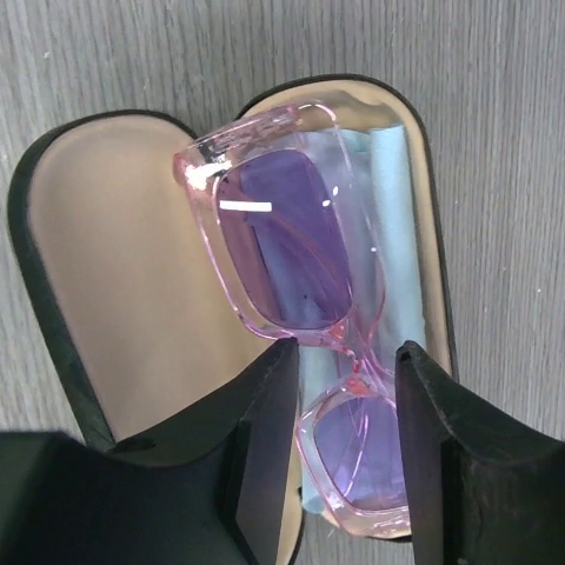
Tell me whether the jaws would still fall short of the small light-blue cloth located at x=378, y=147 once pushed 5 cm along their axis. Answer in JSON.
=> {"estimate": false}
